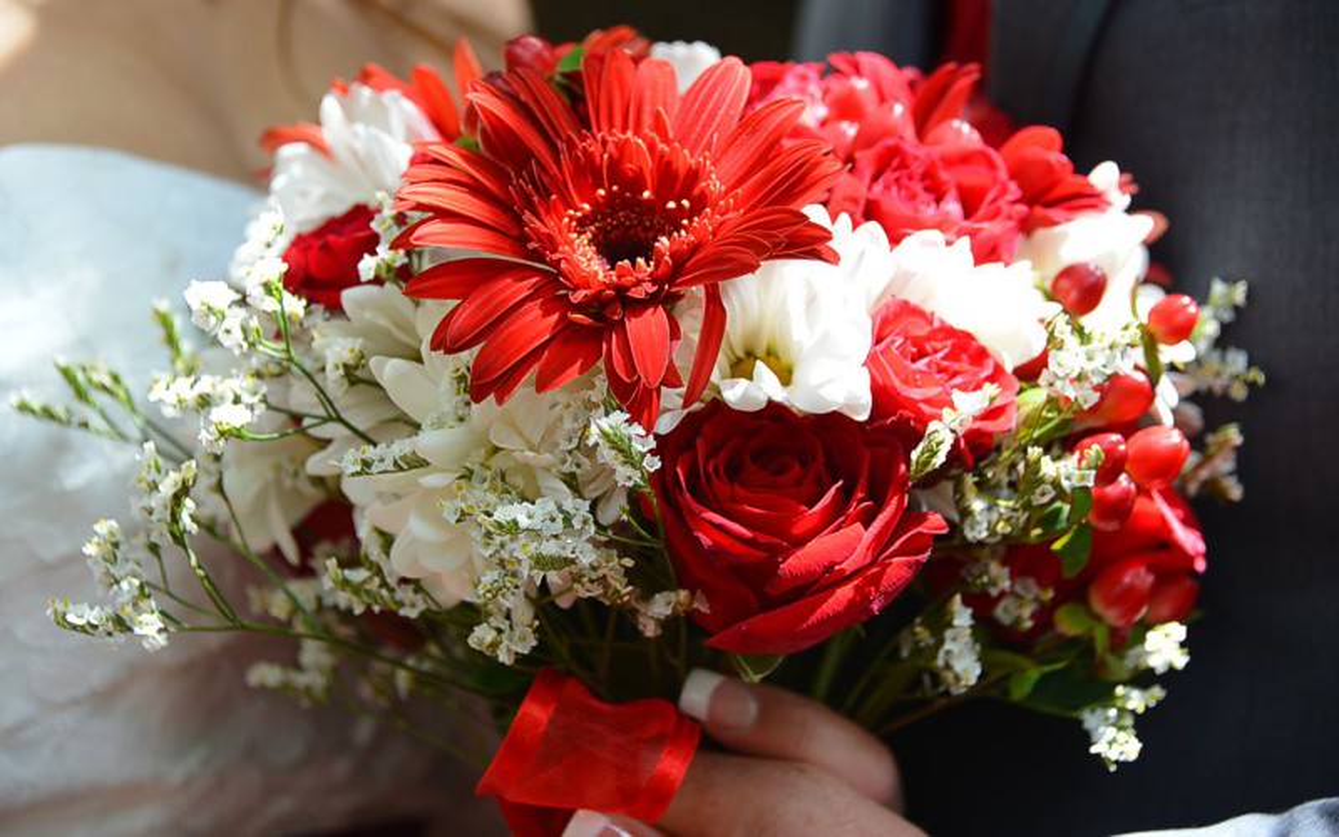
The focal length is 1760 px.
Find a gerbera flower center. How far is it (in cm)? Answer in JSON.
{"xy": [621, 220], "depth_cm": 39.4}
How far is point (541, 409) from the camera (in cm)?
38.8
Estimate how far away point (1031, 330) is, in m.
0.398
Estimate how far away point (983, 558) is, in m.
0.421
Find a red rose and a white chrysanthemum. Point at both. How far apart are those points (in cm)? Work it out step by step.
Red rose: at (787, 523), depth ≈ 37.4 cm
White chrysanthemum: at (451, 481), depth ≈ 39.1 cm
Offset in the image plane ≈ 7.4 cm
Depth offset = 39.1 - 37.4 = 1.7 cm
Total distance = √(offset in the image plane² + depth offset²) = √(7.4² + 1.7²) = 7.6 cm
